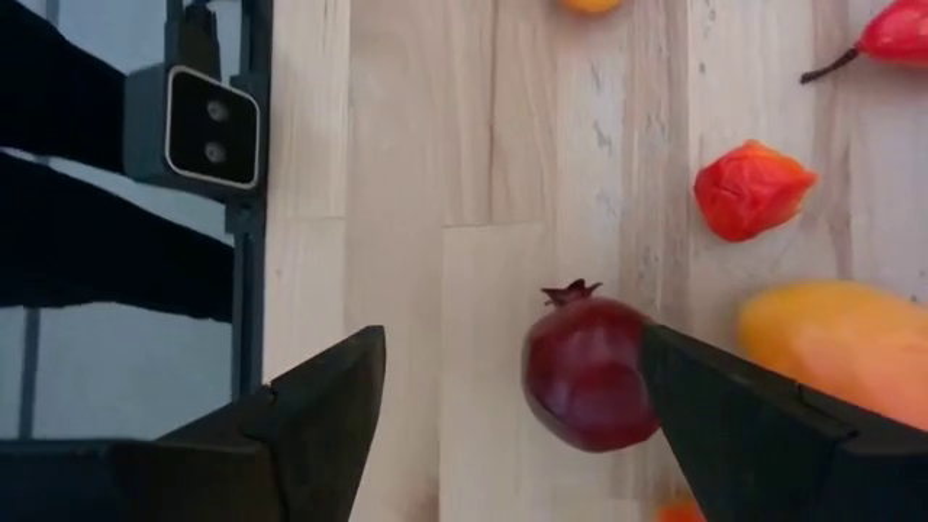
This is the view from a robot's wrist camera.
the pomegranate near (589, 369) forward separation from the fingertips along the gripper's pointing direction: 1.9 cm
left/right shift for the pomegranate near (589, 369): Right by 2.4 cm
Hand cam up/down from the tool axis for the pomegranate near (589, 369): Down
